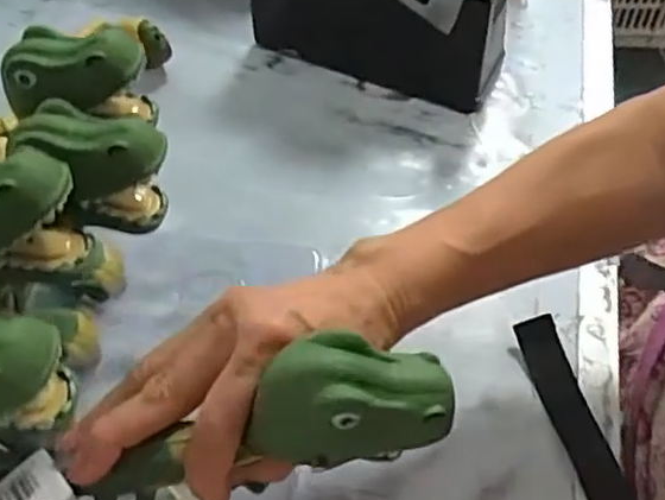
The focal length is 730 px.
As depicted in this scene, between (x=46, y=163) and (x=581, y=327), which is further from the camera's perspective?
(x=581, y=327)

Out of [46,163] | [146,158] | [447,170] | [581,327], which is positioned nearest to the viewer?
[46,163]

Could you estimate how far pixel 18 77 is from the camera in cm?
34.0

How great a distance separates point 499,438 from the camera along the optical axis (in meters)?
0.420

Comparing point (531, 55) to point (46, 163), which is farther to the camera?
point (531, 55)

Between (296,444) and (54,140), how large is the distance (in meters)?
0.167

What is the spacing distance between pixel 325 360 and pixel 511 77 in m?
0.421

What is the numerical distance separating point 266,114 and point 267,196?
83 mm

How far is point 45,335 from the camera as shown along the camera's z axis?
0.847ft

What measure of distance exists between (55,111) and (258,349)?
0.467ft

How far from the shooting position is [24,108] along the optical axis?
13.74 inches

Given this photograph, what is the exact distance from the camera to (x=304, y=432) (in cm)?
26.1

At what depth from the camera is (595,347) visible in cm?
45.7

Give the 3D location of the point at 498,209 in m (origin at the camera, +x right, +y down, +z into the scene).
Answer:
(0.082, -0.020, 0.361)

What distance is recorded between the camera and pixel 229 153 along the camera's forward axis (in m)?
0.558

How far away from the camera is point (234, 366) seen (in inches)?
11.57

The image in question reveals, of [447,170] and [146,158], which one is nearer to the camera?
[146,158]

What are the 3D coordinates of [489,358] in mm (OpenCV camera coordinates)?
(98, 67, 453)

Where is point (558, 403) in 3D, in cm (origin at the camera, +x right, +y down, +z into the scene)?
(13.4, 9.1, 42.9)

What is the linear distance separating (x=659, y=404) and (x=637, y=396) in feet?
0.054

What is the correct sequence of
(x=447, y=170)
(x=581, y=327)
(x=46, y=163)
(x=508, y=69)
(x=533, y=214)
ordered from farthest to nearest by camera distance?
(x=508, y=69) > (x=447, y=170) > (x=581, y=327) > (x=533, y=214) > (x=46, y=163)

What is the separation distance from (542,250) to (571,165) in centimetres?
4.4

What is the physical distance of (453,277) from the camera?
0.348m
